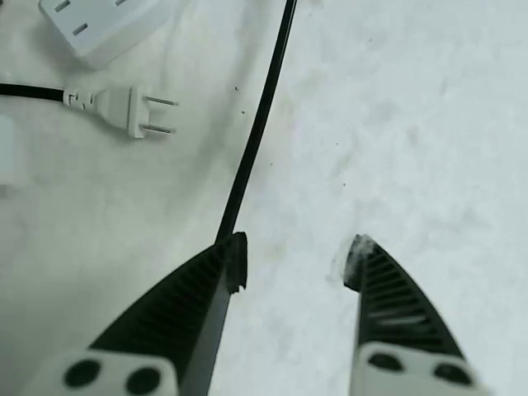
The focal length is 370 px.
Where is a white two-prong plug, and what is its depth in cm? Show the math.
Position in the image: (127, 107)
Endpoints: (113, 125), (130, 86)
Size in the image = √((130 − 113)² + (125 − 86)²) = 43 px
Real size ≈ 2.0 cm
Distance = focal length × real size / size in the image = 370 × 2.0 / 43 = 17.2 cm
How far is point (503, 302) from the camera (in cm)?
18.8
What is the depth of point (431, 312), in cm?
9.1
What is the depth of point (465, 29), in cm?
18.6
